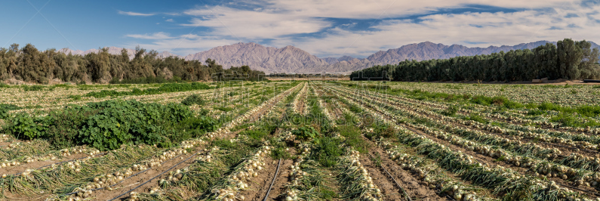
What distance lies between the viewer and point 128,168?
7054mm

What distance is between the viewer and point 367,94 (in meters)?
31.8

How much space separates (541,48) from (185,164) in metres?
63.9

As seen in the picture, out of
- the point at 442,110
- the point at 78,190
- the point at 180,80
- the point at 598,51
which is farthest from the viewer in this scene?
the point at 180,80

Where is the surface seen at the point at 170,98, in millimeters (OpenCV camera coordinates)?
(-11277, -162, 25145)

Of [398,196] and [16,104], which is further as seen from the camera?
[16,104]

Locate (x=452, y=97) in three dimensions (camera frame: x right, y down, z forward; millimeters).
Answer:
(11992, -206, 22762)

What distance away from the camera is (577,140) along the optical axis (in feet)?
28.9

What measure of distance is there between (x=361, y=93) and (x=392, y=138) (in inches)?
948

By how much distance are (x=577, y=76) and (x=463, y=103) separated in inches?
1696

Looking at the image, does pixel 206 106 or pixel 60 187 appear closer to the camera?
pixel 60 187

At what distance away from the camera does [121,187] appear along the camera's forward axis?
6141 mm

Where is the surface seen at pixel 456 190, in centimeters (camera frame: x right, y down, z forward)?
(311, 177, 573)

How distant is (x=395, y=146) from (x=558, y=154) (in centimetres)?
409

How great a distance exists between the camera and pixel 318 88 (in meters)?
46.7

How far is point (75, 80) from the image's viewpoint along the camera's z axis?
53646mm

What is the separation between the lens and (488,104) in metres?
18.1

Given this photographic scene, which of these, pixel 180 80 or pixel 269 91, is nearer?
pixel 269 91

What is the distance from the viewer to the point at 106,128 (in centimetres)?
827

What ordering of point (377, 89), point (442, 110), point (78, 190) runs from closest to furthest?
point (78, 190), point (442, 110), point (377, 89)

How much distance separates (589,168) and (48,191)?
11.7m

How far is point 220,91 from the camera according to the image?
114 ft

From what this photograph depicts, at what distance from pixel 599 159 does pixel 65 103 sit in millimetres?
25897
